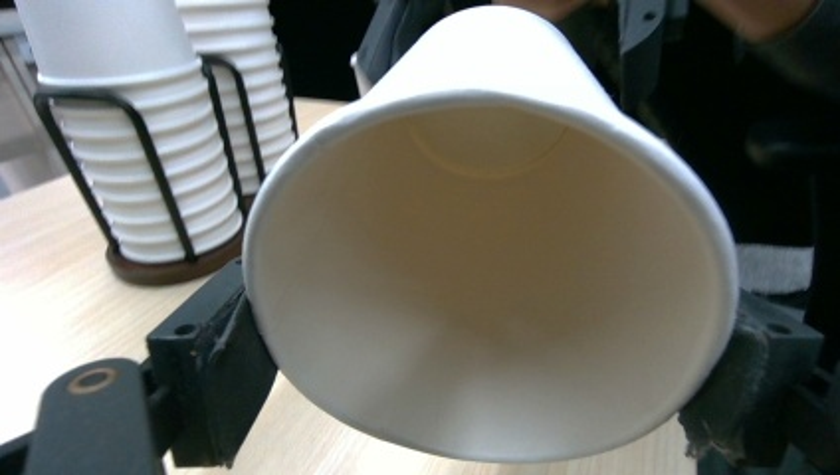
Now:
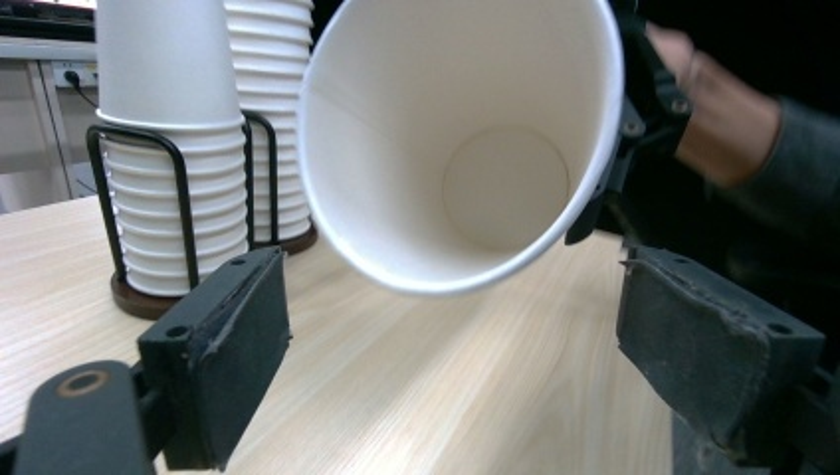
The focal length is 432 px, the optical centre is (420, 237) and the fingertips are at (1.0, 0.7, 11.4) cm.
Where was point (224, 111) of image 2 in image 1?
[176, 56]
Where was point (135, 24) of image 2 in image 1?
out of view
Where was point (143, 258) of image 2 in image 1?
[129, 226]
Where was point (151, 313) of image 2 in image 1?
[151, 280]
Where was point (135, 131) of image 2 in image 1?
[84, 92]
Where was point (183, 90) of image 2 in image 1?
[125, 37]
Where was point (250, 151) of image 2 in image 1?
[217, 97]
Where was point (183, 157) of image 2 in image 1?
[141, 113]
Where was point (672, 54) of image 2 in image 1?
out of view
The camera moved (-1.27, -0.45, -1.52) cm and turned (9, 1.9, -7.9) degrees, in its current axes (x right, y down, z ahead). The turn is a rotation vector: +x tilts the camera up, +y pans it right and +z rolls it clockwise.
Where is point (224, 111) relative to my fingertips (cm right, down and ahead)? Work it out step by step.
Match in image 1: (176, 56)
Lens distortion: small
Corrected for the turn = (176, 56) rotated by (-9, -1.9, 7.9) degrees = (193, 98)
Shift in x = 193 − 224 = -31 px
Pixels from centre = 193 − 420 = -227 px
Depth = (focal length × move right − pixels from centre × move ahead) / shift = (432 × (-1.27) − (-227) × (-1.52)) / (-31) = (-548.64 − 345.04) / (-31) = -893.68 / (-31) = 28.8 cm
Right of the camera = (x − centre x) × depth / focal length = (224 − 420) × 28.8 / 432 = -13.1 cm
Down from the camera = (y − centre y) × depth / focal length = (111 − 237) × 28.8 / 432 = -8.4 cm
From the fingertips = (right, down, depth) − fingertips = (-13.1, -8.4, 28.8) − (1.0, 0.7, 11.4) = (-14.1, -9.1, 17.4) cm
Between the fingers? no
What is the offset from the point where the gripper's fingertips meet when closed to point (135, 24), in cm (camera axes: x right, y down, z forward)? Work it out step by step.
Match in image 1: out of view, so can't triangulate
Depth by eye ≈ 24.1 cm
Right of the camera ≈ -16.1 cm
Down from the camera ≈ -12.0 cm
From the fingertips = (right, down, depth) − fingertips = (-16.1, -12.0, 24.1) − (1.0, 0.7, 11.4) = (-17.1, -12.7, 12.7) cm
Between the fingers? no
